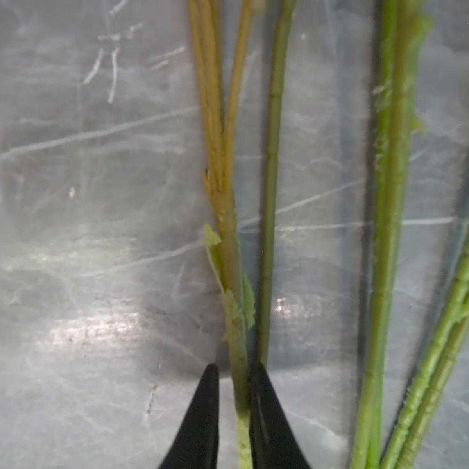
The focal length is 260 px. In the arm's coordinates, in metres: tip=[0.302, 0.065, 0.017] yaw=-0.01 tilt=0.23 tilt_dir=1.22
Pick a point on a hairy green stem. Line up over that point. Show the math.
Hairy green stem: at (288, 18)
Going straight down, the gripper lands at: (230, 373)
Error right in the image ≈ 0.016 m
Error up in the image ≈ 0.106 m
Image right, in the arm's axes = (cos(yaw), sin(yaw)) = (cos(-0.01), sin(-0.01)) = (1.000, -0.010)
Image up, in the arm's axes = (-sin(yaw), cos(yaw)) = (0.010, 1.000)
Move = error right × image right + error up × image up = 0.016 × (1.000, -0.010) + 0.106 × (0.010, 1.000) = (0.017, 0.106) m
Goal = tip + move = (0.302, 0.065) + (0.017, 0.106) = (0.319, 0.171) m
Length of the move = √(0.017² + 0.106²) = 0.107 m
Lined up before moving (within 0.02 m)? 0.107 ≥ 0.02, so no
